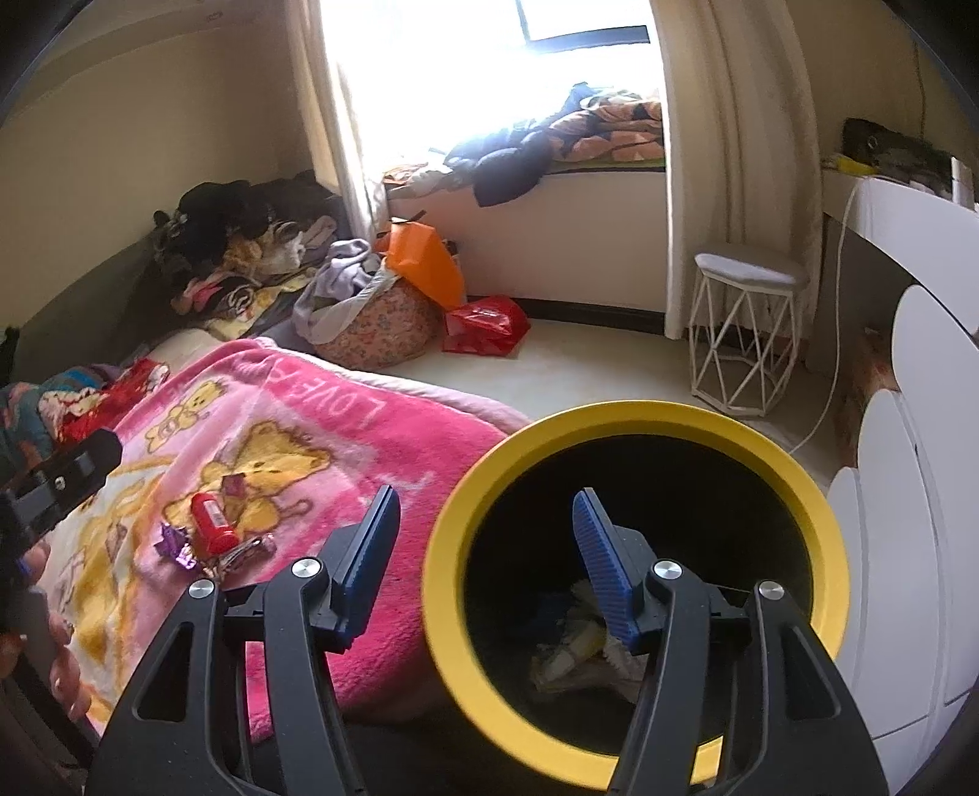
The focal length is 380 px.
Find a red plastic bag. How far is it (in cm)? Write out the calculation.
Position in the image: (487, 325)
Opposite edges: (445, 321), (528, 329)
Apparent size = √((528 - 445)² + (329 - 321)²) = 83 px
Physical size ≈ 35.0 cm
Distance from the camera = focal length · physical size / apparent size = 380 · 35.0 / 83 = 160.2 cm
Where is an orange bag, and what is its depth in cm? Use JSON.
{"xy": [426, 261], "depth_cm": 143.2}
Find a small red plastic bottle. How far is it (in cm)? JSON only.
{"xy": [213, 524], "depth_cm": 25.1}
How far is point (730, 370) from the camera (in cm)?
105.7
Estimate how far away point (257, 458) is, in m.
0.38
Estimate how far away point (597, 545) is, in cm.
9.3
